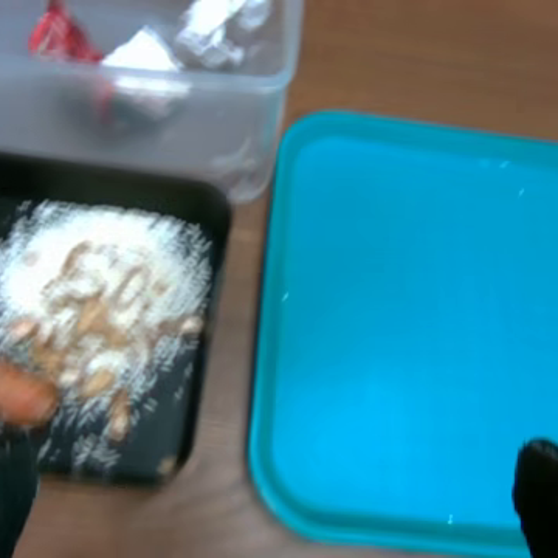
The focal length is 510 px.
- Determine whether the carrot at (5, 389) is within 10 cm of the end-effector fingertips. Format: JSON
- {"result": false}
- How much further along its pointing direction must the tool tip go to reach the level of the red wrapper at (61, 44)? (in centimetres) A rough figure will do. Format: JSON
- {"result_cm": 35}
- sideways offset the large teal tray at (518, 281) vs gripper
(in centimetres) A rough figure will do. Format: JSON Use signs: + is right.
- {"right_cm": 17}
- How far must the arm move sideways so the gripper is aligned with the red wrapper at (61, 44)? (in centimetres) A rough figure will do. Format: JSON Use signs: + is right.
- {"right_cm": -17}
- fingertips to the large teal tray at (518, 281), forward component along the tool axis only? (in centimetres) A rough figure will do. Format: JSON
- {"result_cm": 25}
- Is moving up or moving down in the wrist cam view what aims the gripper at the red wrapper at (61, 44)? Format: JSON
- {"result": "up"}
